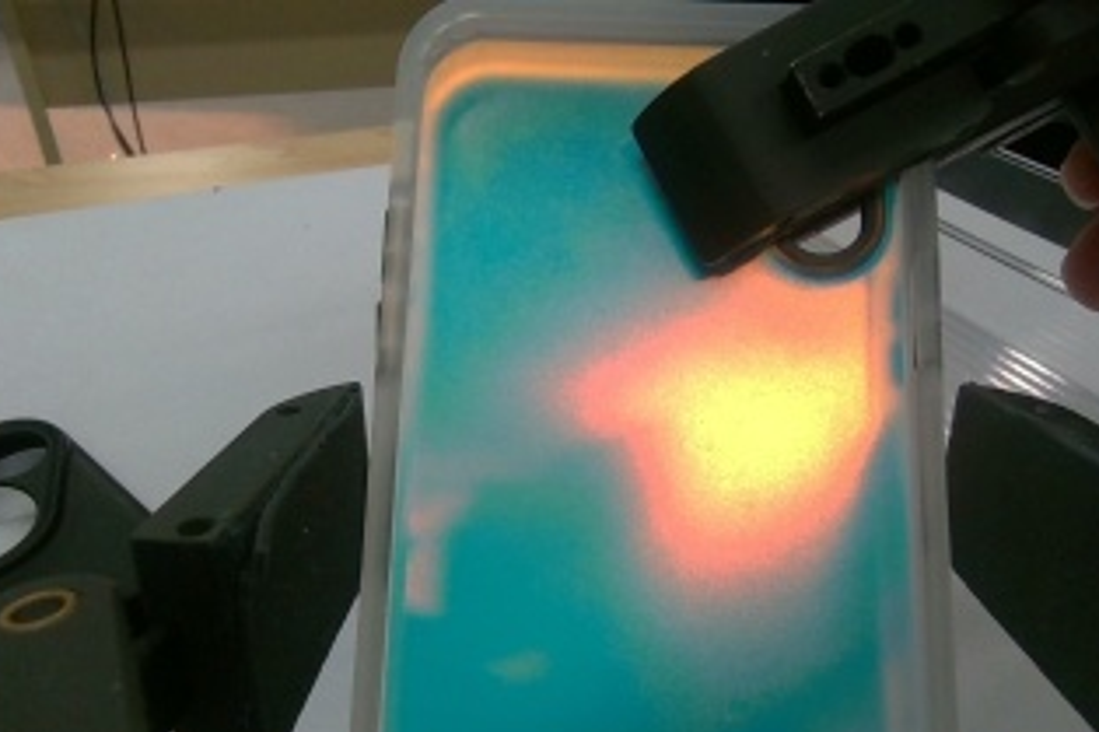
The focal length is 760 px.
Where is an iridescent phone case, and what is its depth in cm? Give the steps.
Location: (652, 656)
Endpoints: (376, 423), (939, 423)
Apparent span = 939 - 376 = 563 px
Real span ~ 6.5 cm
Distance from the camera = focal length * real span / apparent span = 760 * 6.5 / 563 = 8.8 cm
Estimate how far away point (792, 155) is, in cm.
9.3
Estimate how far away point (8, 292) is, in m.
0.278
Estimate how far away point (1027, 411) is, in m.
0.084
